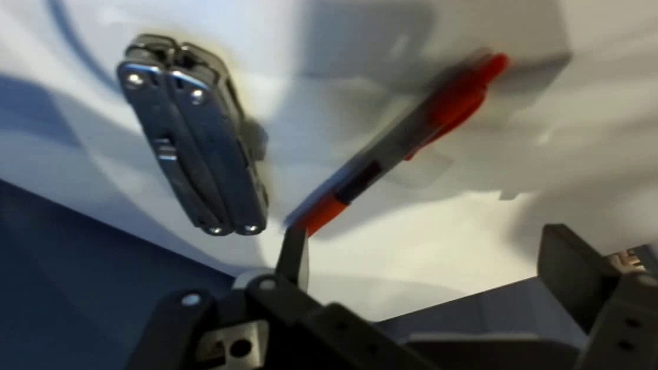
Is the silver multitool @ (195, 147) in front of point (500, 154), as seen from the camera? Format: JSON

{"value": true}

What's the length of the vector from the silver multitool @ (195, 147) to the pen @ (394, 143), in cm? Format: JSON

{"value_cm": 7.4}

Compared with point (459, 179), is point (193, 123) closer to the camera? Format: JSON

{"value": true}

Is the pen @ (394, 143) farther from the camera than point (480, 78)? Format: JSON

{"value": true}

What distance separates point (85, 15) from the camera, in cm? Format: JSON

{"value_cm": 13.3}

